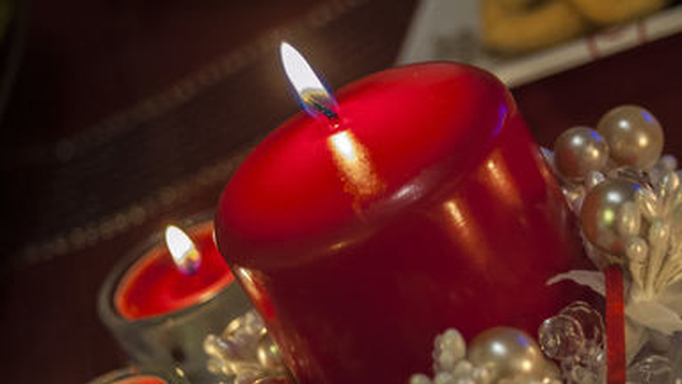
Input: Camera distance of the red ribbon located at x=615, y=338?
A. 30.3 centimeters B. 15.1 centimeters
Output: A
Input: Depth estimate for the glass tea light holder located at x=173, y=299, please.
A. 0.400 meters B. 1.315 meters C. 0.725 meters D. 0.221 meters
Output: A
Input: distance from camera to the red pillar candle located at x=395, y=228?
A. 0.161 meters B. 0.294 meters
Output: B
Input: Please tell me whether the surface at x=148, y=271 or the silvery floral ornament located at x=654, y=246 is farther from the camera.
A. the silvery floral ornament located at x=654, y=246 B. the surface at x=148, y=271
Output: B
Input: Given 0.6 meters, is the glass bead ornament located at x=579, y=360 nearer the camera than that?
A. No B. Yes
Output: B
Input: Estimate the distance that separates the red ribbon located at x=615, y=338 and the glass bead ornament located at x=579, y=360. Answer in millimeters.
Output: 9 millimeters
